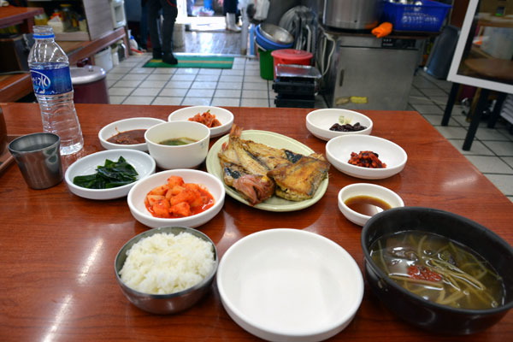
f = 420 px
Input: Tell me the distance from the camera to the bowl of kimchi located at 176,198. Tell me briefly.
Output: That's 20.9in.
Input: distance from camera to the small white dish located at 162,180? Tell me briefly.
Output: Approximately 23.0in.
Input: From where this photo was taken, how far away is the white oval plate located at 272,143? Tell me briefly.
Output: Somewhere near 27.9in.
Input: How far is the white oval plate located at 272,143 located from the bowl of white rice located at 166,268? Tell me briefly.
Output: Close to 13.4in.
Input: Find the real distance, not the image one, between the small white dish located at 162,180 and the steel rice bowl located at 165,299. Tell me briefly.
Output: roughly 8.6in
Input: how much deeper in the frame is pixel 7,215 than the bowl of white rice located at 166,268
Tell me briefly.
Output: Around 4.6in, I think.
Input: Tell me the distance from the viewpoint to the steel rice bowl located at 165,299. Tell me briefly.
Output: Approximately 15.8in.
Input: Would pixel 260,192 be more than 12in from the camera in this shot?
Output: yes
